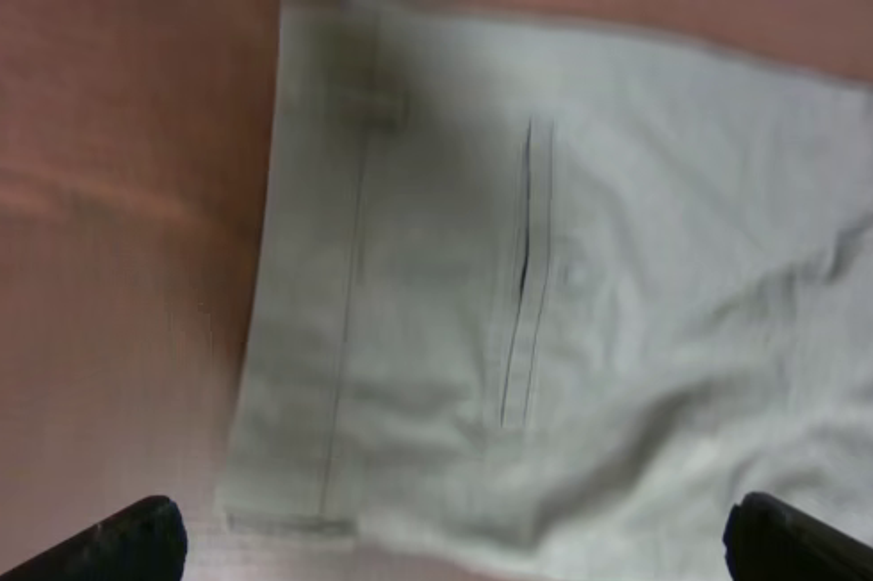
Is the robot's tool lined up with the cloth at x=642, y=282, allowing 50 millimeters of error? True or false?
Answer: False
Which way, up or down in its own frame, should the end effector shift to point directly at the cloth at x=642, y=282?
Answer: Down
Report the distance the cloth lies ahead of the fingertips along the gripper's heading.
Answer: Roughly 192 millimeters
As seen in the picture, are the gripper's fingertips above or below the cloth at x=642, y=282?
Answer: Below
